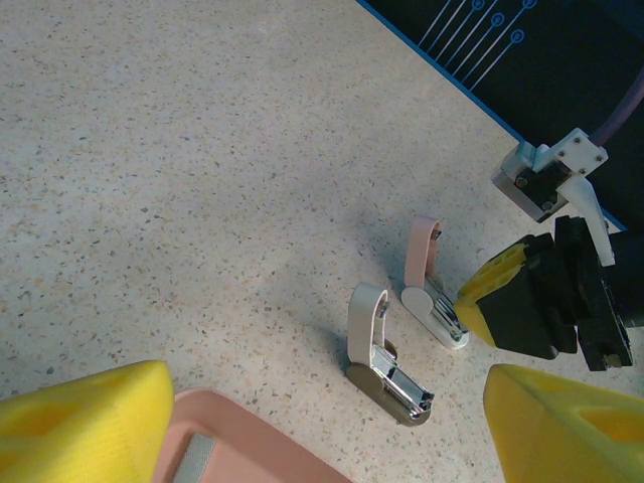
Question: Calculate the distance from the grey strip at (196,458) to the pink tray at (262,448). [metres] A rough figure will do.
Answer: The distance is about 0.03 metres.

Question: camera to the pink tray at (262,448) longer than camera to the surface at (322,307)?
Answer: no

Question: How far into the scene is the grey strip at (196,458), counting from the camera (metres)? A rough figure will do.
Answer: It's roughly 0.19 metres from the lens.

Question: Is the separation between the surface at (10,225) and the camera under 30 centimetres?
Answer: yes

